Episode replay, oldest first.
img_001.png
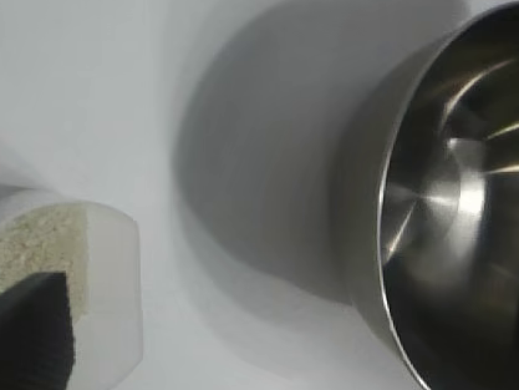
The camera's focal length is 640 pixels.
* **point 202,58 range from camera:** 33.5 cm.
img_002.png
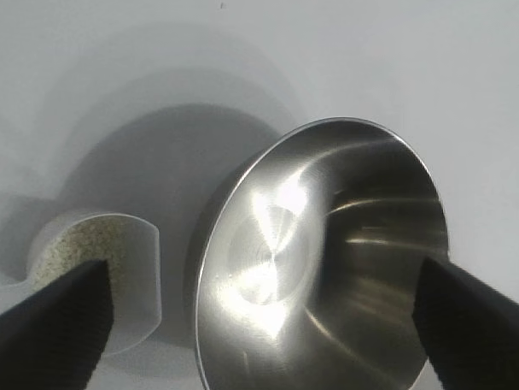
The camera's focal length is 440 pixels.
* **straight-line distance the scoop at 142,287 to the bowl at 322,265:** 14.8 cm.
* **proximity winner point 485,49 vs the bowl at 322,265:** The bowl at 322,265.
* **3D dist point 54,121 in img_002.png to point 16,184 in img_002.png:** 4.4 cm.
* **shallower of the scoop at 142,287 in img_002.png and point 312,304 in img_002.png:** The scoop at 142,287 in img_002.png.
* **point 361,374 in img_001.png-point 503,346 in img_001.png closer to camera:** Point 503,346 in img_001.png.
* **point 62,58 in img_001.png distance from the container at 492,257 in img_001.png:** 26.2 cm.
